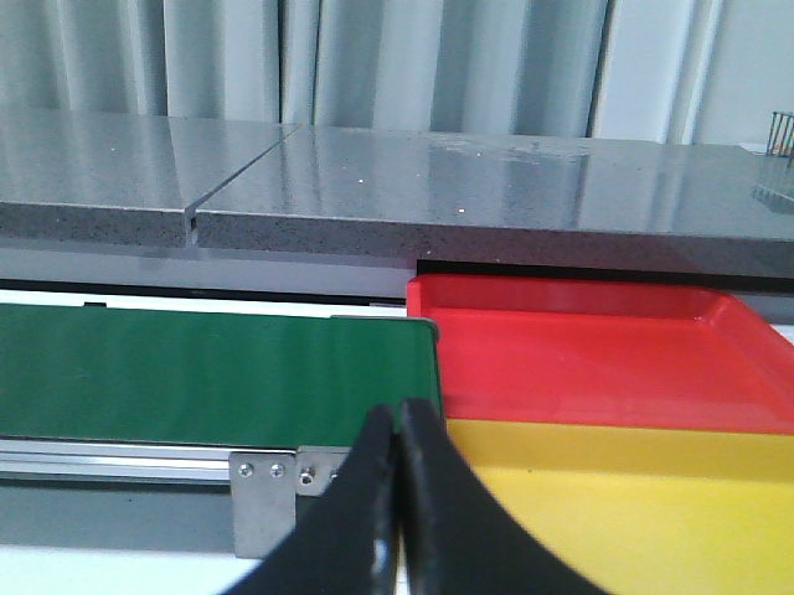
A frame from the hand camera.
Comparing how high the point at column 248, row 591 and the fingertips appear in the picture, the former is lower.
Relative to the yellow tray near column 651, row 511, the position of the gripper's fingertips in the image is higher.
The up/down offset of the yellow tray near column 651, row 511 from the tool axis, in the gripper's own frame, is 0.19 m down.
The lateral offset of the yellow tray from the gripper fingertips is 0.15 m right.
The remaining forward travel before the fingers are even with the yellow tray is 0.20 m.
